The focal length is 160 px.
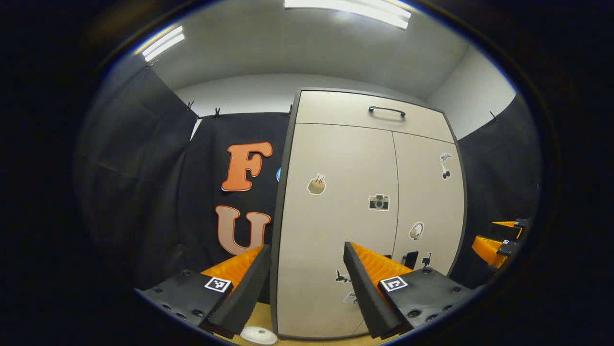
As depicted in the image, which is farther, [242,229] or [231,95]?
[231,95]

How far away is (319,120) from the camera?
1.261 feet

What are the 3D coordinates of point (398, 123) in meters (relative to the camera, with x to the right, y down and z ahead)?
(0.265, -0.161, 0.367)

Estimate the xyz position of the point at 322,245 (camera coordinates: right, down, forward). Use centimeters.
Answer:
(3.2, 16.6, 28.0)

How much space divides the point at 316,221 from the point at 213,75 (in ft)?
8.438

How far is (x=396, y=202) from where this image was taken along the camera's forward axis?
296mm

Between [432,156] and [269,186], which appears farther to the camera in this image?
[269,186]

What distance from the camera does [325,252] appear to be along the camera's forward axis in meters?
0.274

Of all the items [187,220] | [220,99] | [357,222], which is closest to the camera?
[357,222]

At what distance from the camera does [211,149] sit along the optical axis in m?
0.836

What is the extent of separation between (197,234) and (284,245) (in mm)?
696

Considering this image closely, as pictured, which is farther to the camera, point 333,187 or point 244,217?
point 244,217

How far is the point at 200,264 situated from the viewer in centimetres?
57.6

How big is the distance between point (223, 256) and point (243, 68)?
7.828 ft

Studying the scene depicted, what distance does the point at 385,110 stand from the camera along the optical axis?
38.7cm

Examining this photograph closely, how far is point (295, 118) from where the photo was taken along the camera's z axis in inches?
15.51

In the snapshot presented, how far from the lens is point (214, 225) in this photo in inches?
26.43

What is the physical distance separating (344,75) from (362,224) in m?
2.138

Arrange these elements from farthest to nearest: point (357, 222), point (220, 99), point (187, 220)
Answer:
point (220, 99), point (187, 220), point (357, 222)

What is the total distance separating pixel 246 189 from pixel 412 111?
81.9cm

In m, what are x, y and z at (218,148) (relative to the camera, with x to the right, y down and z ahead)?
(-0.548, -0.172, 0.831)

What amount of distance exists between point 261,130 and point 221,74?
70.00 inches

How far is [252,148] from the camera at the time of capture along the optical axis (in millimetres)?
834
